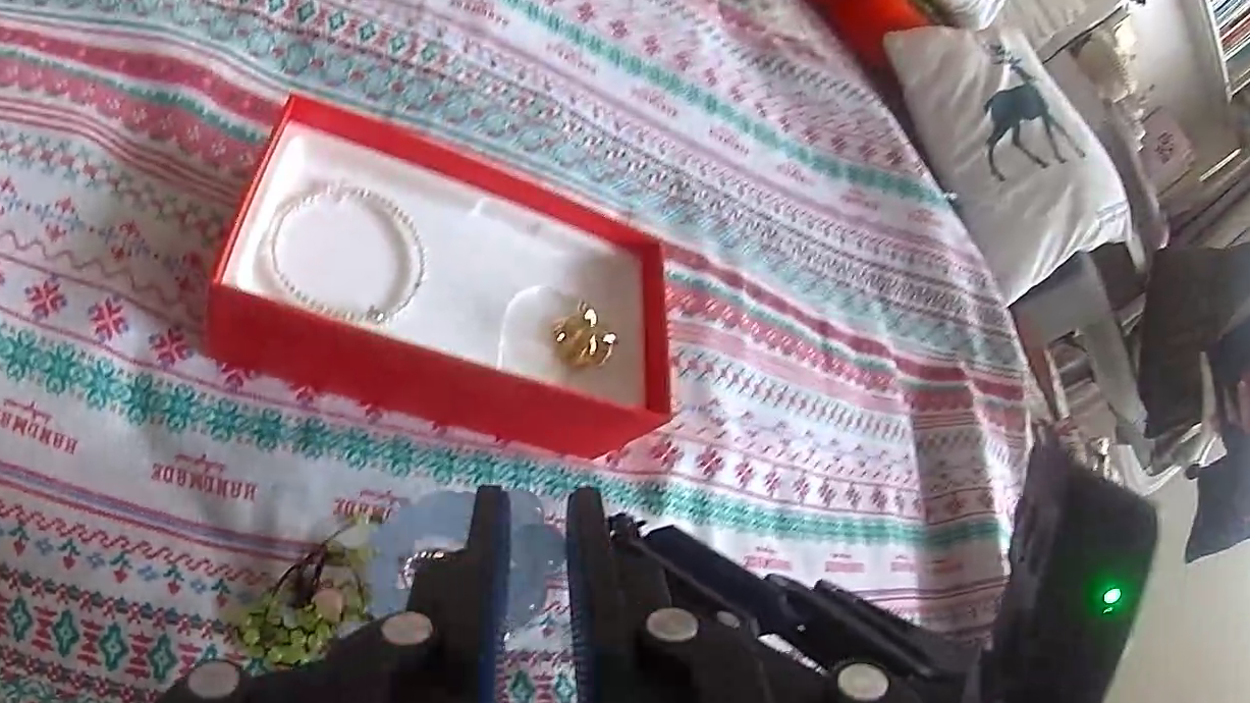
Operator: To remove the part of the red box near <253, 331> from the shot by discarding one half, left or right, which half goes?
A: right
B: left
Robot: B
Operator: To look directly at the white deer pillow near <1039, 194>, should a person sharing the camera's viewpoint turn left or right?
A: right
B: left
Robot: A
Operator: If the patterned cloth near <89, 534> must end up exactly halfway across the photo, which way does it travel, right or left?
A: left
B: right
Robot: B
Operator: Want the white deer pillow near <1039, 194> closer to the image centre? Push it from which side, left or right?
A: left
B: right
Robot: B
